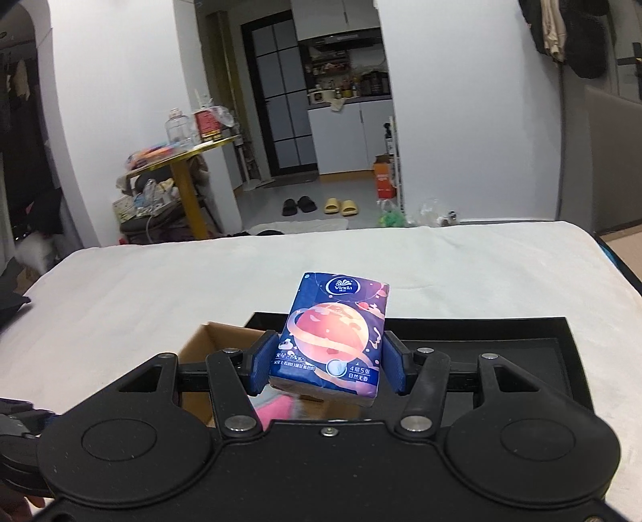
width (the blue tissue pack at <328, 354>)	4.2 cm
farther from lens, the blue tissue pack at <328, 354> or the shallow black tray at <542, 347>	the shallow black tray
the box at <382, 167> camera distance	187.4 cm
